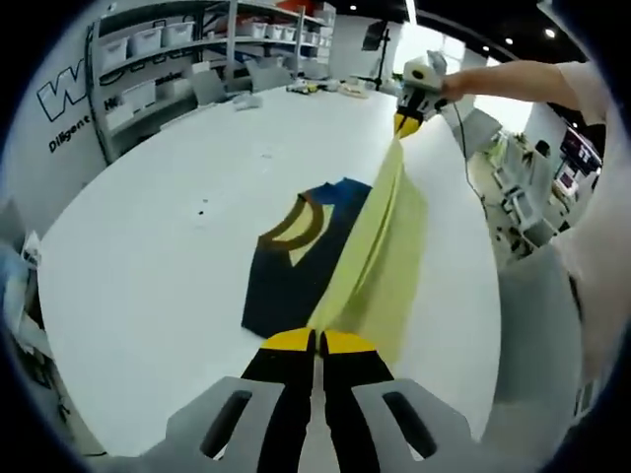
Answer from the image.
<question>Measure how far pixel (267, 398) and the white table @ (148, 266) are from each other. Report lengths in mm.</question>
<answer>324mm</answer>
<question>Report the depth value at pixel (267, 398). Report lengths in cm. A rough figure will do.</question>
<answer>5cm</answer>
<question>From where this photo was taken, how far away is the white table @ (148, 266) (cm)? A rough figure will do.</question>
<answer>25cm</answer>
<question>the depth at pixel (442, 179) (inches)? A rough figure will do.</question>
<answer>21in</answer>
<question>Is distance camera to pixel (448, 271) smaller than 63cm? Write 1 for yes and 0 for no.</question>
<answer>1</answer>
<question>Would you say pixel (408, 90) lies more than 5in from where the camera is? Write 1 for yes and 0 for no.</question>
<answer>1</answer>
